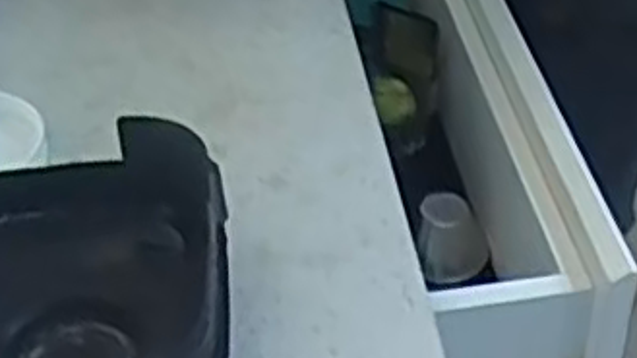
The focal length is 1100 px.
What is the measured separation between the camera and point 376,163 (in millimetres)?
628

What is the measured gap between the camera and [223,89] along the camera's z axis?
69.5cm

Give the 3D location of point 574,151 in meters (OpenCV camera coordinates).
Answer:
(0.166, -0.017, 0.702)

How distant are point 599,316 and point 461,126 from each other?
25.8 centimetres

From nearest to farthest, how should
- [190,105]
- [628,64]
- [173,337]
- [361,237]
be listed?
[173,337] → [361,237] → [190,105] → [628,64]

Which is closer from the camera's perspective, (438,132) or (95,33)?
(95,33)

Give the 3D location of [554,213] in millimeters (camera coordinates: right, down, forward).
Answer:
(158, 24, 725)

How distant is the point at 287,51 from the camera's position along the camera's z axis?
28.01 inches

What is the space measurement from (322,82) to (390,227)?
0.442ft

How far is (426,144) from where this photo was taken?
929mm

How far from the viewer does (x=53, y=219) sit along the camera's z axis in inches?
22.01

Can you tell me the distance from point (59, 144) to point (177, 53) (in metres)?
0.09

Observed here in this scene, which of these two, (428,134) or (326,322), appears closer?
(326,322)

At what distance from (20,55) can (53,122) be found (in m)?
0.07

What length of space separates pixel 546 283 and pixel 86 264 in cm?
28.1

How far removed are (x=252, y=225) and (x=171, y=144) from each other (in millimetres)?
96

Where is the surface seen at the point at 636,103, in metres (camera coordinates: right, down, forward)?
(0.270, -0.064, 0.911)

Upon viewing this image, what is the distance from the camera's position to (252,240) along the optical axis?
594 millimetres

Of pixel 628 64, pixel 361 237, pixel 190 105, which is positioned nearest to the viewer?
pixel 361 237

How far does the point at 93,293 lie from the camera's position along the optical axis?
55.8 cm

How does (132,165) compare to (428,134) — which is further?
(428,134)

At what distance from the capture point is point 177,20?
0.73 meters

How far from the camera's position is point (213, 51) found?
716 millimetres
